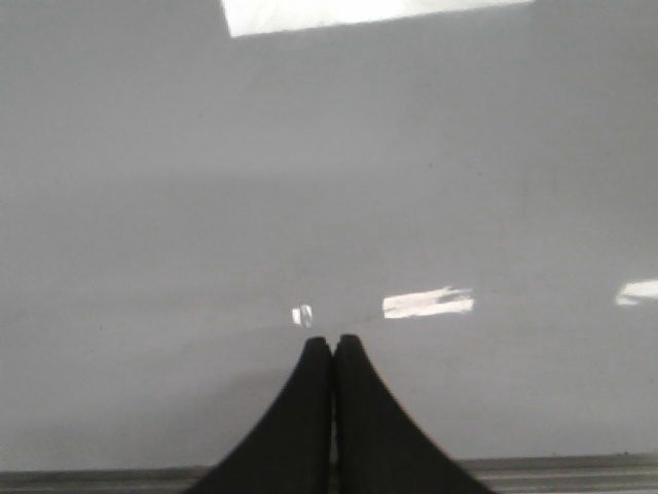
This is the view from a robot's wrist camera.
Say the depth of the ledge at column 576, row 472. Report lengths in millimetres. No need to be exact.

159

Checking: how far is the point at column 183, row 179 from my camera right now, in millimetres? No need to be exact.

175

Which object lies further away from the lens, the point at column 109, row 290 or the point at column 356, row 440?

point at column 109, row 290

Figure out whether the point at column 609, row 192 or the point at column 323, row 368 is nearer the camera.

point at column 323, row 368

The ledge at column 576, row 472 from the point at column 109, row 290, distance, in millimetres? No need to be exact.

163

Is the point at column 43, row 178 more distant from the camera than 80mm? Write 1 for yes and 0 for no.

1

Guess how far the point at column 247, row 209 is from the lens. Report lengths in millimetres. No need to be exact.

173

